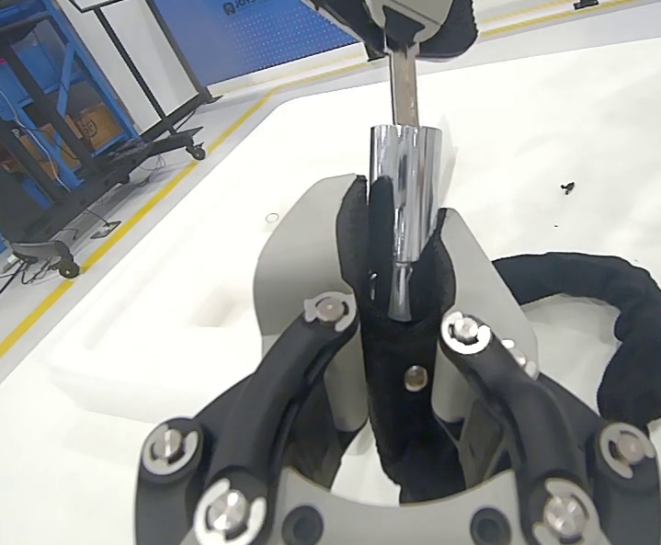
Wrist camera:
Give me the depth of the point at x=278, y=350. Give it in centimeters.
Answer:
8.7 centimeters
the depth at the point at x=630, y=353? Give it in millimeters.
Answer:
186 millimeters
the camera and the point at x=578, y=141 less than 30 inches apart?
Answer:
yes
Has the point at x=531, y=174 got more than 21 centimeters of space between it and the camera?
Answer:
yes
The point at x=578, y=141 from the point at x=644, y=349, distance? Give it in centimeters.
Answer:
23.3 centimeters
